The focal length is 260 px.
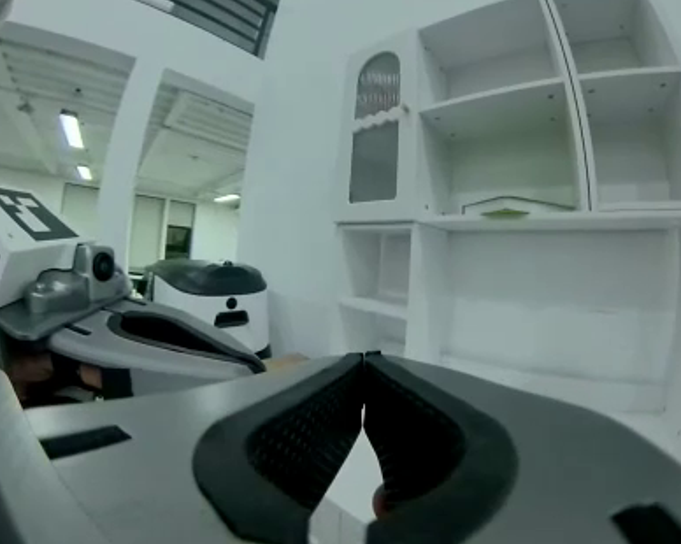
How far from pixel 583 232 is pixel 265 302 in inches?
51.38

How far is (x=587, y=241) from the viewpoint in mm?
549

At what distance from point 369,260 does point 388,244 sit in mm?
97

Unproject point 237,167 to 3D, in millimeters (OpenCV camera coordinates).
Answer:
(-1524, -1458, 3537)

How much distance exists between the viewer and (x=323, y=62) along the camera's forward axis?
1.273 meters

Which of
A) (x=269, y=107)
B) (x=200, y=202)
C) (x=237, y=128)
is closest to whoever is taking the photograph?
(x=269, y=107)

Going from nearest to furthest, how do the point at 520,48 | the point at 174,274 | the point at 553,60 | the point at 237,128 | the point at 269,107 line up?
1. the point at 553,60
2. the point at 520,48
3. the point at 174,274
4. the point at 269,107
5. the point at 237,128

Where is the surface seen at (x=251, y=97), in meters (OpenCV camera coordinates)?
(-0.785, -1.424, 1.868)

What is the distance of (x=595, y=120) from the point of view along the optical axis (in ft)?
1.499

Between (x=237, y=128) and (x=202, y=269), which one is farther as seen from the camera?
(x=237, y=128)

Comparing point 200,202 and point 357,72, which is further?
point 200,202

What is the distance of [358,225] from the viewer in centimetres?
79.5

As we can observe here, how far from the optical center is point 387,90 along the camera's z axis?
691 millimetres

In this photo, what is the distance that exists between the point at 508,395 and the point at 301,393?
6.5cm

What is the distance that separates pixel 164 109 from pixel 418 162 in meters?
2.782

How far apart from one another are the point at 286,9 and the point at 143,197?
451.8cm

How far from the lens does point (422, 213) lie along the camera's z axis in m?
0.673

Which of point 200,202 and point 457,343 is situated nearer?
point 457,343

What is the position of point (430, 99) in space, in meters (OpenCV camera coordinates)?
(0.282, -0.536, 0.682)

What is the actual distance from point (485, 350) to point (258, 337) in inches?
38.25

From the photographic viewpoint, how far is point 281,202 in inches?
59.47

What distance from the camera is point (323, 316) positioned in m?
1.252

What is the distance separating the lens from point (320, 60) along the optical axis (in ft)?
4.241
